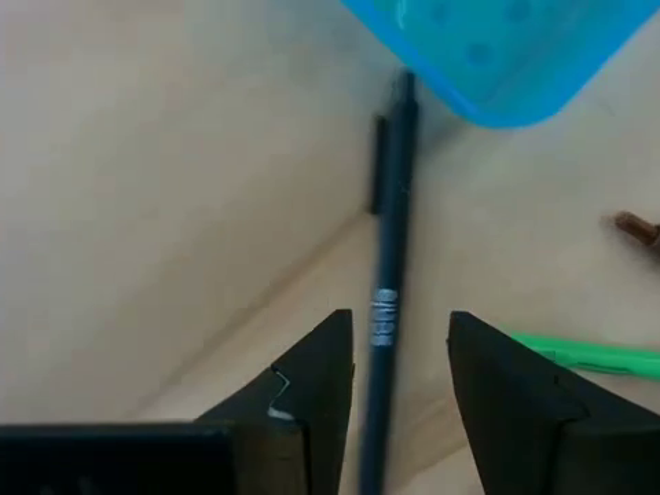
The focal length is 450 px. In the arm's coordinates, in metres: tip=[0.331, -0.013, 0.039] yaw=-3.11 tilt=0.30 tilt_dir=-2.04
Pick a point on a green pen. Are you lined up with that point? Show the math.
Green pen: at (633, 370)
Going straight down, the gripper lands at: (375, 298)
Gap right in the image ≈ 0.089 m
Gap up in the image ≈ -0.027 m
Image right, in the arm's axes = (cos(yaw), sin(yaw)) = (cos(-3.11), sin(-3.11)) = (-1.000, -0.032)
Image up, in the arm's axes = (-sin(yaw), cos(yaw)) = (0.032, -1.000)
Move = gap right × image right + gap up × image up = 0.089 × (-1.000, -0.032) + (-0.027) × (0.032, -1.000) = (-0.090, 0.024) m
Target = tip + move = (0.331, -0.013) + (-0.090, 0.024) = (0.241, 0.011) m
Distance to move = √((-0.090)² + 0.024²) = 0.093 m
Lined up (within 0.02 m)? 0.093 ≥ 0.02, so no
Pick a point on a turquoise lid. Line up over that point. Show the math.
Turquoise lid: at (509, 50)
Going straight down, the gripper lands at: (375, 298)
Gap right in the image ≈ 0.043 m
Gap up in the image ≈ 0.080 m
Image right, in the arm's axes = (cos(yaw), sin(yaw)) = (cos(-3.11), sin(-3.11)) = (-1.000, -0.032)
Image up, in the arm's axes = (-sin(yaw), cos(yaw)) = (0.032, -1.000)
Move = gap right × image right + gap up × image up = 0.043 × (-1.000, -0.032) + 0.080 × (0.032, -1.000) = (-0.040, -0.081) m
Target = tip + move = (0.331, -0.013) + (-0.040, -0.081) = (0.291, -0.094) m
Distance to move = √((-0.040)² + (-0.081)²) = 0.090 m
Lined up to begin with (within 0.02 m)? 0.090 ≥ 0.02, so no
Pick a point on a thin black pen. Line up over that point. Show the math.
Thin black pen: at (389, 261)
Going straight down, the gripper lands at: (375, 298)
Gap right in the image ≈ 0.004 m
Gap up in the image ≈ 0.013 m
Image right, in the arm's axes = (cos(yaw), sin(yaw)) = (cos(-3.11), sin(-3.11)) = (-1.000, -0.032)
Image up, in the arm's axes = (-sin(yaw), cos(yaw)) = (0.032, -1.000)
Move = gap right × image right + gap up × image up = 0.004 × (-1.000, -0.032) + 0.013 × (0.032, -1.000) = (-0.004, -0.013) m
Target = tip + move = (0.331, -0.013) + (-0.004, -0.013) = (0.327, -0.026) m
Distance to move = √((-0.004)² + (-0.013)²) = 0.014 m
Lined up to begin with (within 0.02 m)? 0.014 < 0.02, so yes
